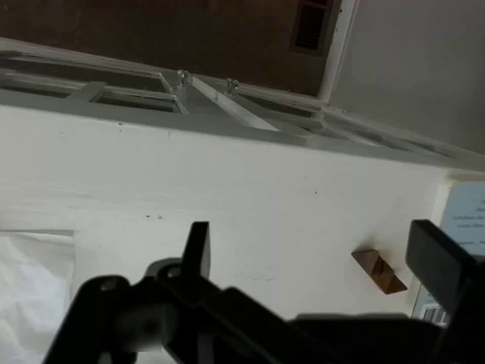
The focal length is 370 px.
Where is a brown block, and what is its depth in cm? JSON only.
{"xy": [379, 271], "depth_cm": 35.5}
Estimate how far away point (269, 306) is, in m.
0.35
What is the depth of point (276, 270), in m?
0.34
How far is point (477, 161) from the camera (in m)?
0.40
